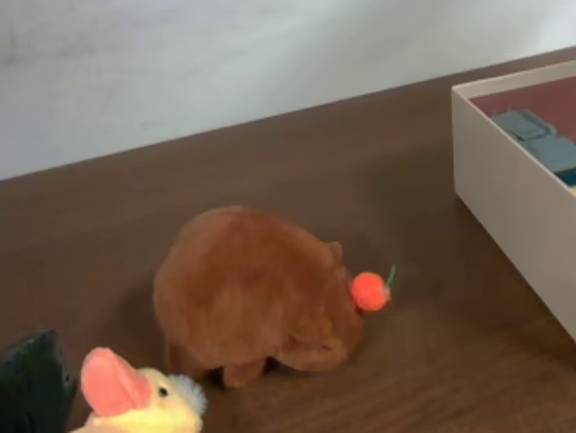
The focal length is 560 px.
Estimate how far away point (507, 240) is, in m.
0.369
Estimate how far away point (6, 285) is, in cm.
42.0
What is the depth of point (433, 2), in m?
0.627
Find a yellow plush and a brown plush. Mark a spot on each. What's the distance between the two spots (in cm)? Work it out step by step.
Yellow plush: pixel (140, 430), depth ≈ 24.1 cm
Brown plush: pixel (252, 280), depth ≈ 28.3 cm
Offset in the image plane ≈ 7.0 cm
Depth offset = 28.3 - 24.1 = 4.2 cm
Straight-line distance = √(offset in the image plane² + depth offset²) = √(7.0² + 4.2²) = 8.2 cm
